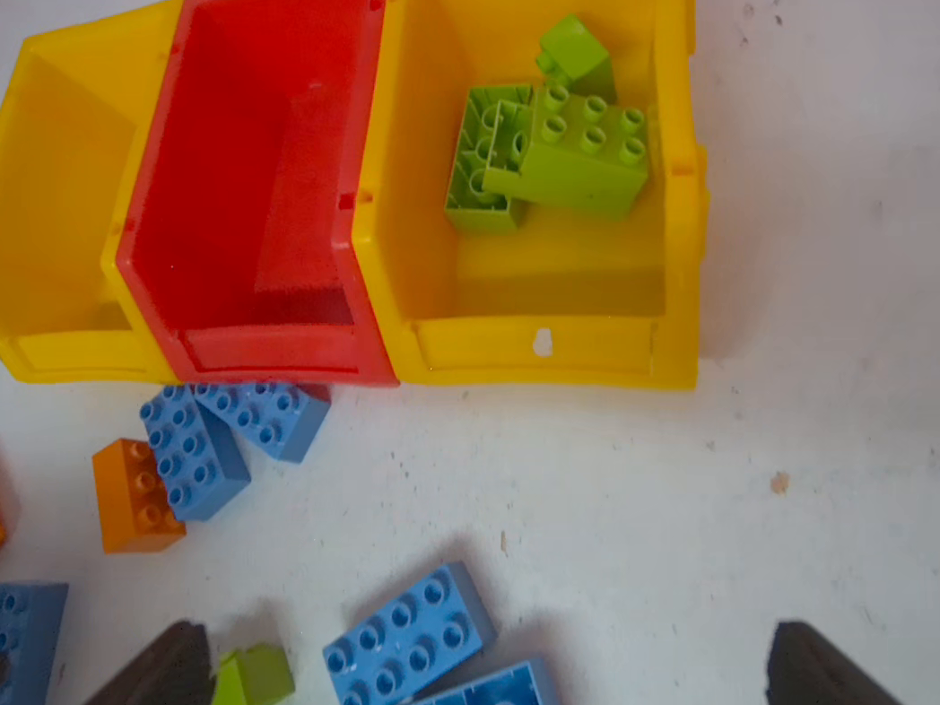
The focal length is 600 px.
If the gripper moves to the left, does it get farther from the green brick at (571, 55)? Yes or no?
yes
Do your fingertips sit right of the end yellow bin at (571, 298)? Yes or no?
no
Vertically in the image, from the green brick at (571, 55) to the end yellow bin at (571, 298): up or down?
down
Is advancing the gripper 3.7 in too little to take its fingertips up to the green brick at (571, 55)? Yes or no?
yes
